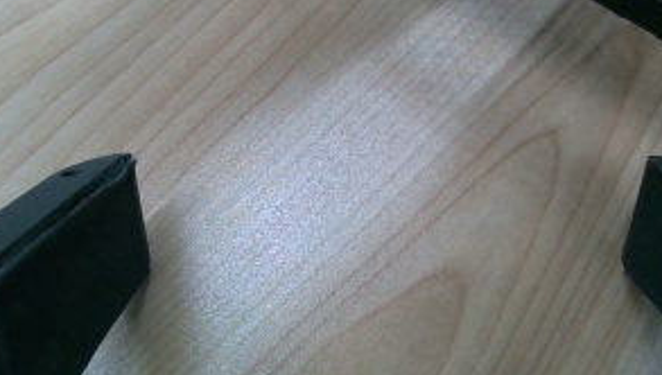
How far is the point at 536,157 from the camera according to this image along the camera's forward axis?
11.7cm

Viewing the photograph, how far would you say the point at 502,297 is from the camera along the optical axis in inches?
4.14

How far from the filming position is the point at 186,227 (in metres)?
0.112

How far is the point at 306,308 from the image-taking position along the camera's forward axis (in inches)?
4.14

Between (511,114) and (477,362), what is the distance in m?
0.060

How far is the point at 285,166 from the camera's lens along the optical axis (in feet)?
0.384

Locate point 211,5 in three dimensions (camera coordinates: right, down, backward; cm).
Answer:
(-3.3, -5.0, -13.4)

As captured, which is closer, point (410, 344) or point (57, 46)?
point (410, 344)

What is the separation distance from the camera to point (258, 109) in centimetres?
12.3

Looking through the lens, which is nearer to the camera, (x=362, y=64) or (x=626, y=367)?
(x=626, y=367)

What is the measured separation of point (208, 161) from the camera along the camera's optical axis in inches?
4.64

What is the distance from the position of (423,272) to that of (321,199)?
2.8 centimetres

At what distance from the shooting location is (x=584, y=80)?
124mm

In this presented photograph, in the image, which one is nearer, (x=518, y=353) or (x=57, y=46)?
(x=518, y=353)

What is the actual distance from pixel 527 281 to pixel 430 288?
0.022 meters

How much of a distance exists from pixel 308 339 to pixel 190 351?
24 mm

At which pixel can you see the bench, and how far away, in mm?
(328,136), 119 mm

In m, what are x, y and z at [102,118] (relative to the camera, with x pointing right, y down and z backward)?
(-0.056, -0.017, -0.122)
